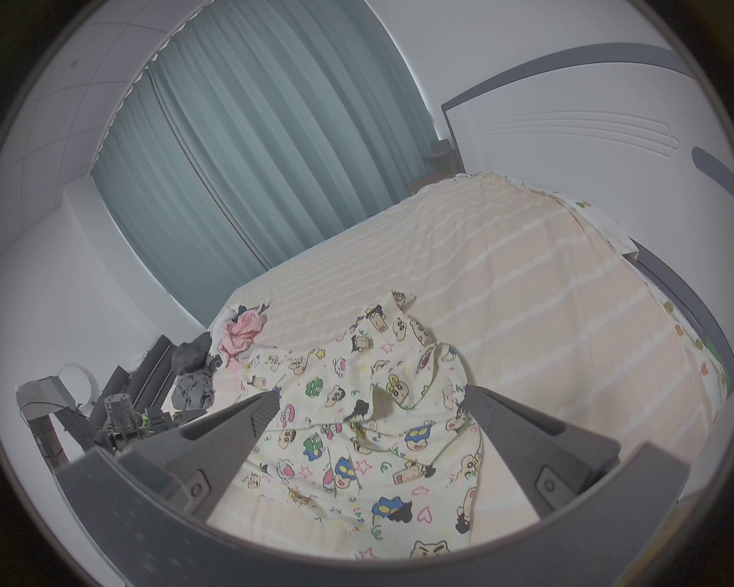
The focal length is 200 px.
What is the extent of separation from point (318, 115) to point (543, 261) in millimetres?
1513

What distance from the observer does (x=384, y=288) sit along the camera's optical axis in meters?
0.567

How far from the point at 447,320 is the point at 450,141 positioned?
1214 millimetres

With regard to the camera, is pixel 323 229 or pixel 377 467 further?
pixel 323 229

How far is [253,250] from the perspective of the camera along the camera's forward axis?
1616mm

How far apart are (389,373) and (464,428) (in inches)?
5.66

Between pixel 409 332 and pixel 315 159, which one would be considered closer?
pixel 409 332

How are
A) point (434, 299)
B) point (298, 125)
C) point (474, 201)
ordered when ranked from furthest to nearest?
point (298, 125), point (474, 201), point (434, 299)

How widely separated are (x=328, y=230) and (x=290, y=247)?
36.9 cm

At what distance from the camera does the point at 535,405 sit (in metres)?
0.185

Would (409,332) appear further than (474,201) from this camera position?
No

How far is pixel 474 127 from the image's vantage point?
666mm

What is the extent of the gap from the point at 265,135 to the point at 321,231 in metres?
0.854

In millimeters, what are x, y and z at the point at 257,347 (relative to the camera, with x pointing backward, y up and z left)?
(-643, -192, 392)

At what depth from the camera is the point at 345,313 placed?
1.867 ft

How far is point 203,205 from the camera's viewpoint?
1.320 m

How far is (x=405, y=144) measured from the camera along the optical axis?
123.9 centimetres

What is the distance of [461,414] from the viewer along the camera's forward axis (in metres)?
0.213

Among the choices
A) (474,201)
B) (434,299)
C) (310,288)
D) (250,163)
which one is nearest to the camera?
(434,299)

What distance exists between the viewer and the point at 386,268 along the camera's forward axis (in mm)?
649

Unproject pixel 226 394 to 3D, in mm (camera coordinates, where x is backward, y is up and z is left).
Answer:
(-531, -336, 466)

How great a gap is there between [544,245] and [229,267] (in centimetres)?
220.8

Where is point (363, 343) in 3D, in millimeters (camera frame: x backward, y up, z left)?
(-415, -106, 6)
